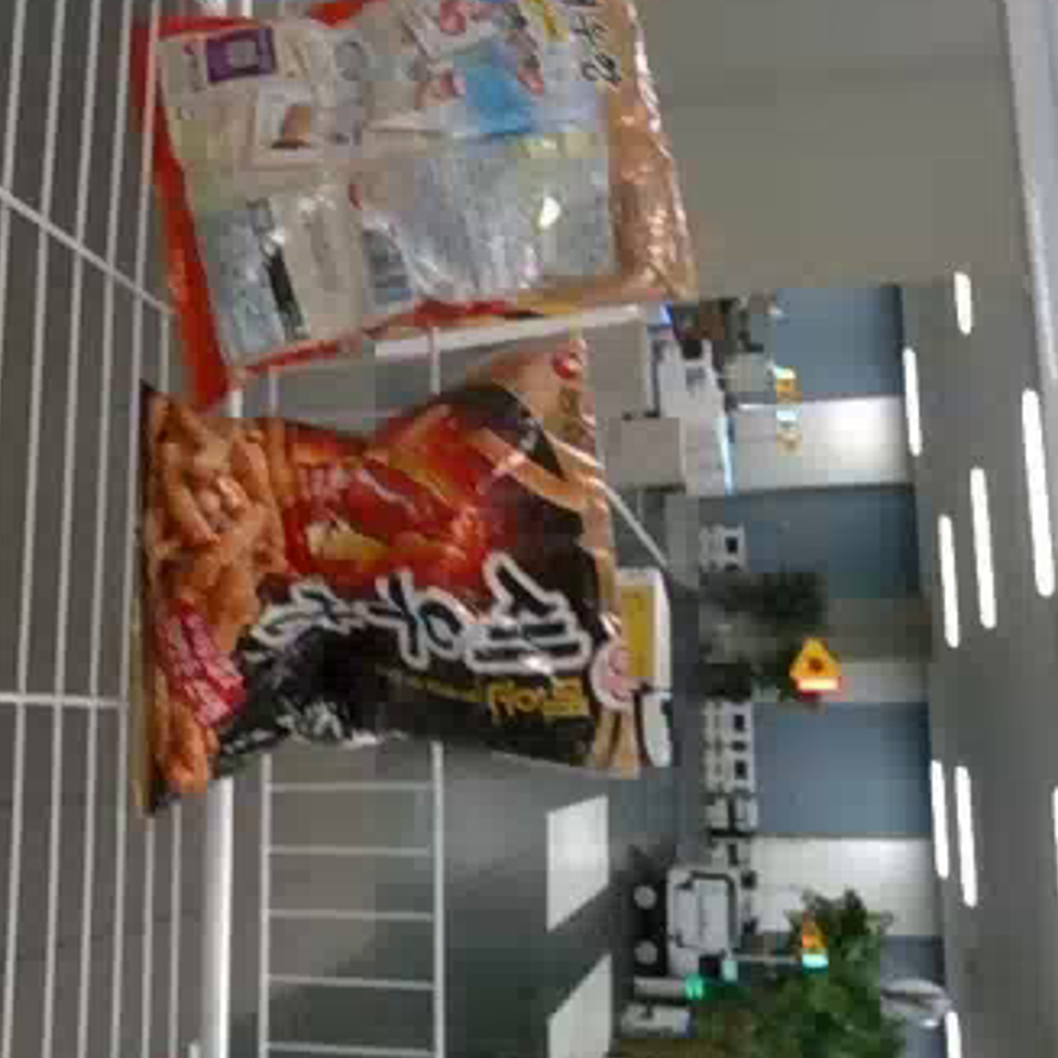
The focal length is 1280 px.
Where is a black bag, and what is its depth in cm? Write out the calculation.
Position in the image: (383, 571)
Endpoints: (140, 593), (614, 553)
Apparent size = √((614 - 140)² + (593 - 553)²) = 476 px
Real size ≈ 17.7 cm
Depth = focal length · real size / apparent size = 1280 · 17.7 / 476 = 47.6 cm
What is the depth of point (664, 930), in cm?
773.1
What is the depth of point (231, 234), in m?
0.509
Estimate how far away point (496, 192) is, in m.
0.506
